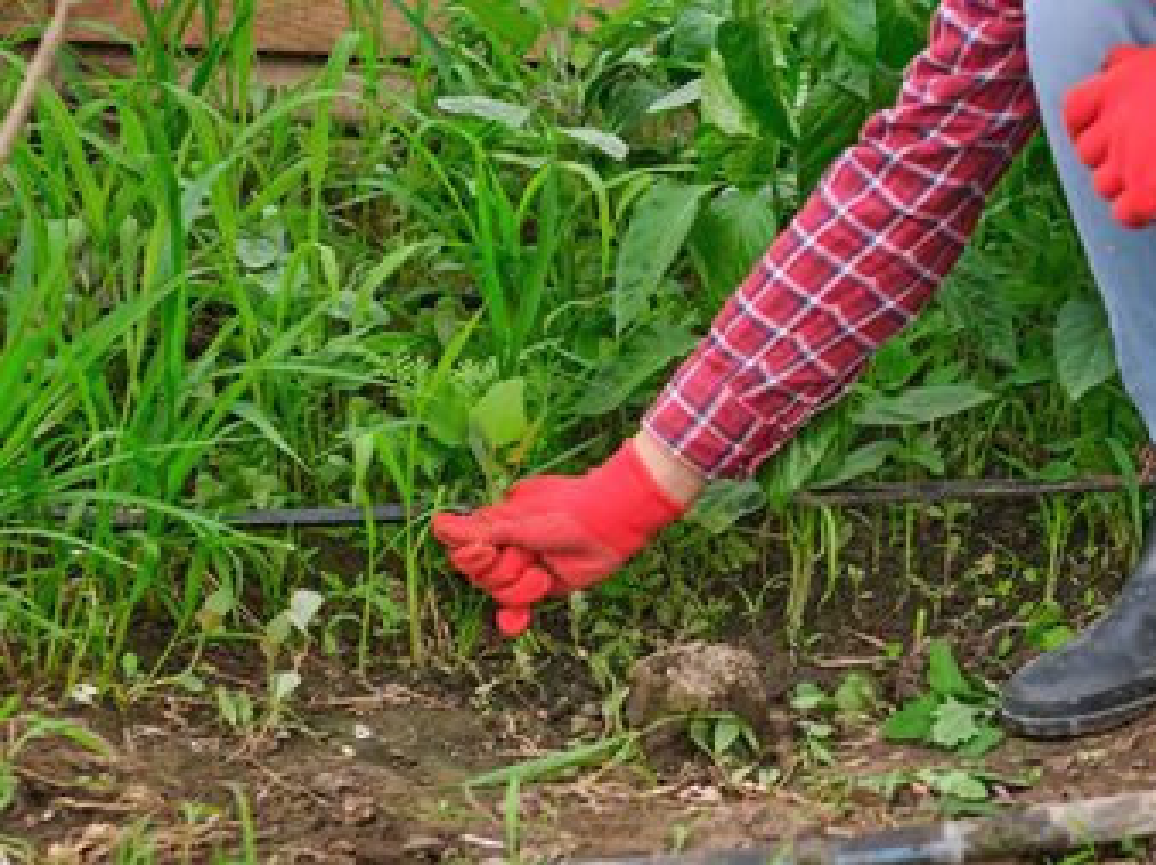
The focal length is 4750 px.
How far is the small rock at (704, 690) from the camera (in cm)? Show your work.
Opposite edges: (624, 702), (769, 693)
Physical size ≈ 10.2 cm
Apparent size = sqrt((769 - 624)^2 + (702 - 693)^2) = 145 px
Depth = focal length * physical size / apparent size = 4750 * 10.2 / 145 = 334.1 cm
